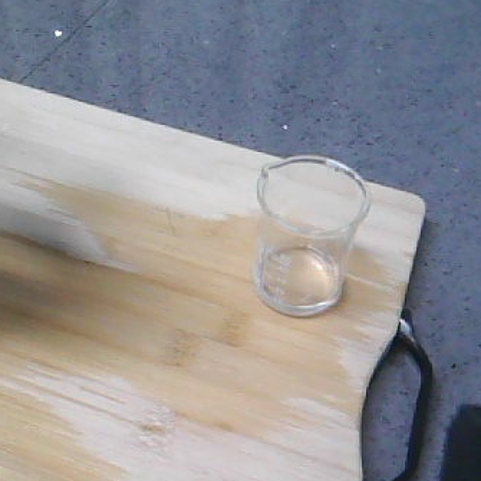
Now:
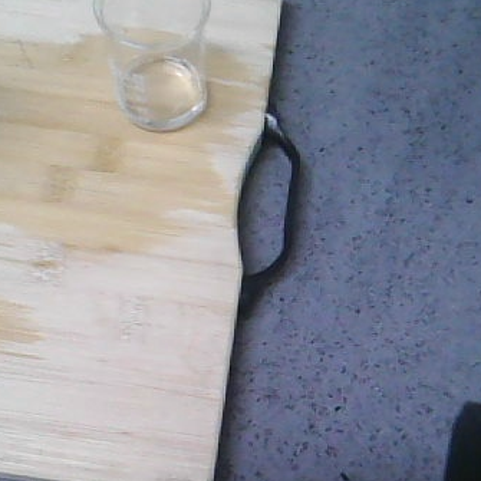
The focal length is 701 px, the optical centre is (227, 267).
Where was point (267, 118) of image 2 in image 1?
[401, 323]
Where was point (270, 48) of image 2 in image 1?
[409, 256]
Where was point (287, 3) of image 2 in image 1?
[427, 219]
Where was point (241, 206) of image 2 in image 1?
[365, 408]
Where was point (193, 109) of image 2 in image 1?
[325, 300]
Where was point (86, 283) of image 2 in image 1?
[192, 459]
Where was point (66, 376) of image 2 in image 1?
out of view
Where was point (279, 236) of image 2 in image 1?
[402, 450]
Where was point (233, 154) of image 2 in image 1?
[363, 352]
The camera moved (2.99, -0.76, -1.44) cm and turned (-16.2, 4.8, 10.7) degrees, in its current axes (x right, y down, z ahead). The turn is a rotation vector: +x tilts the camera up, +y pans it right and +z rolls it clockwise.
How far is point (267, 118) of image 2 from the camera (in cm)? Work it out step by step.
In image 1: (401, 323)
Lens distortion: small
Corrected for the turn = (401, 323) rotated by (16.2, -4.8, -10.7) degrees = (332, 96)
Disparity in x = 332 − 267 = 65 px
Pixels from centre = 332 − 227 = 105 px
Depth = (focal length × move right − pixels from centre × move ahead) / disparity = (701 × 2.99 − 105 × (-1.44)) / 65 = (2095.99 − (-151.2)) / 65 = 2247.19 / 65 = 34.6 cm
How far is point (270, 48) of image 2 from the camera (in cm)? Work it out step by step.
In image 1: (409, 256)
Lens distortion: small
Corrected for the turn = (409, 256) rotated by (16.2, -4.8, -10.7) degrees = (331, 24)
Disparity in x = 331 − 270 = 61 px
Pixels from centre = 331 − 227 = 104 px
Depth = (focal length × move right − pixels from centre × move ahead) / disparity = (701 × 2.99 − 104 × (-1.44)) / 61 = (2095.99 − (-149.76)) / 61 = 2245.75 / 61 = 36.8 cm
